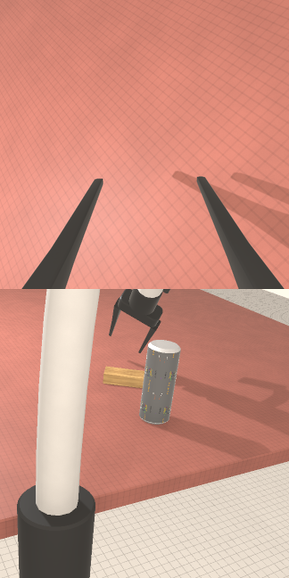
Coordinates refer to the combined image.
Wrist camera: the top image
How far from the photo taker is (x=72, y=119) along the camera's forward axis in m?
0.25

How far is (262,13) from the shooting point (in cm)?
18.9

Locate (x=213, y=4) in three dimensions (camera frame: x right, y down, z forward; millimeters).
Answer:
(77, -156, 214)

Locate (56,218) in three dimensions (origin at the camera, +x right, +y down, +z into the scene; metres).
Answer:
(-0.095, 0.081, 0.219)

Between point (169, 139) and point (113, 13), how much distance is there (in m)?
0.21

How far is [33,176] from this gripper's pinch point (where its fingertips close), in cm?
17.5

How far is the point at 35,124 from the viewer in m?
0.27

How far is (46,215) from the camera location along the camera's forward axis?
226 millimetres

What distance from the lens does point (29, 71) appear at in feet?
1.03

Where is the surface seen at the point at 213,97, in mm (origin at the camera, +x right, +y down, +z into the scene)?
(68, -46, 185)

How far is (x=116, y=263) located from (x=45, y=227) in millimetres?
94

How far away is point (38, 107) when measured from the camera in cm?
28.2

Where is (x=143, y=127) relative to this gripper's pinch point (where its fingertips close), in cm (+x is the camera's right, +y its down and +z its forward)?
(-0.5, -4.4, 6.2)

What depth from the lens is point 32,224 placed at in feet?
0.75

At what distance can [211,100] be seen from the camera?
0.608ft

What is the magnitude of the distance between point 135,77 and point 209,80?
84mm

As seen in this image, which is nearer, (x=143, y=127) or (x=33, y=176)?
(x=143, y=127)

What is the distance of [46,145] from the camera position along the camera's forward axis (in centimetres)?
25.5

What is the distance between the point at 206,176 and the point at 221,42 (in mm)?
139

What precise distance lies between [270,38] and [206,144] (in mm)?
119

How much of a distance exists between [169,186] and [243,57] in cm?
14.3
